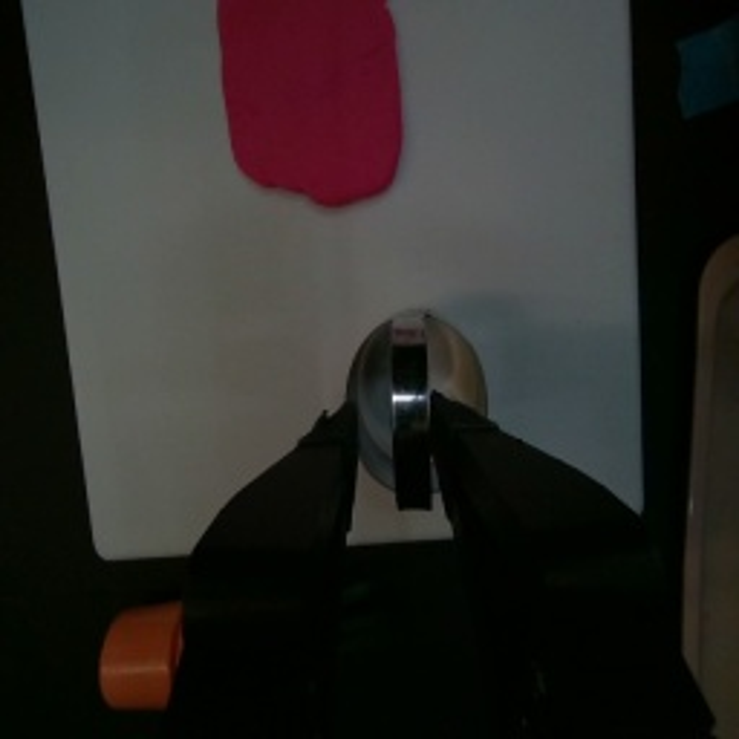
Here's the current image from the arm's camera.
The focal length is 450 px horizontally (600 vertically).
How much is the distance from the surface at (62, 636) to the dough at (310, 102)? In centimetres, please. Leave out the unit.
24.3
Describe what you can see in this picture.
Your dark gripper fingers hold a shiny metal object over a white board with a flat pink dough-like piece on it, with an orange object at the lower left, part of a tray-like object at the right edge and a bit of blue at the upper right.
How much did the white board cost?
Can't tell from a photo.
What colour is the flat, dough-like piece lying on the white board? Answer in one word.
Pink
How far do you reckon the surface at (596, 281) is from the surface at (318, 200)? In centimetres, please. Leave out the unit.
12.2
